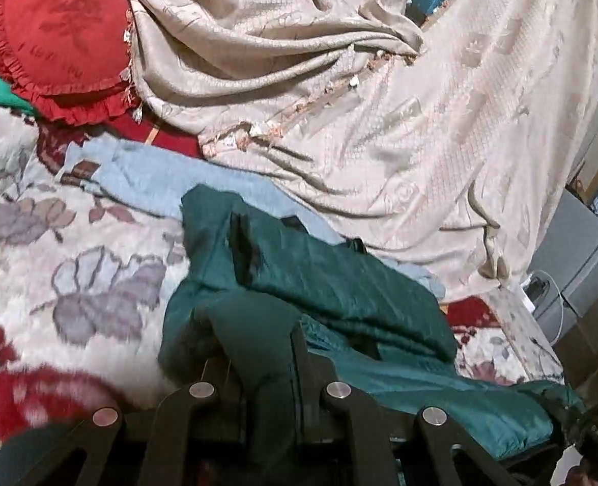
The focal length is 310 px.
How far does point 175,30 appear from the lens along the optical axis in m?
0.463

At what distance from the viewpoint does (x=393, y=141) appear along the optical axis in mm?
691

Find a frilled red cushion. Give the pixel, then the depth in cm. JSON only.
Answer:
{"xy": [56, 35], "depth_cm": 31.3}

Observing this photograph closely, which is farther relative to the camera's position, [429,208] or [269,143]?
[429,208]

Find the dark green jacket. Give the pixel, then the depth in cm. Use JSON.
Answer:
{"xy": [337, 290], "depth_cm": 34.1}

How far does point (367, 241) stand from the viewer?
0.694 m

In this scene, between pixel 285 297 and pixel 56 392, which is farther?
pixel 285 297

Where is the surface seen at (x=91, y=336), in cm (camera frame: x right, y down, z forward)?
(-17.5, 7.9, 21.6)

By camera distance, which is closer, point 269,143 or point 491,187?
point 269,143

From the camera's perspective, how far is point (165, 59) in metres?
0.485

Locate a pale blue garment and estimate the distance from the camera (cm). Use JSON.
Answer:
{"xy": [137, 178], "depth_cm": 41.7}

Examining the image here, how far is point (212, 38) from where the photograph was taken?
0.475 metres

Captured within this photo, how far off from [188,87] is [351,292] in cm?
46.8

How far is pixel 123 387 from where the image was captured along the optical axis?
7.92 inches

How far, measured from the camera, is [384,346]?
0.375 metres

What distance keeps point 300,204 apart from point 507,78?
0.692 m

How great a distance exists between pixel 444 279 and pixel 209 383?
0.798m

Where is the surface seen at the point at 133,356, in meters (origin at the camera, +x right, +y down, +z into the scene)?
(-0.138, 0.095, 0.224)

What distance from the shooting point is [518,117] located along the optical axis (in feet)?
2.596

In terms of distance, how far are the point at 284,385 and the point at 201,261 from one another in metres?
0.247
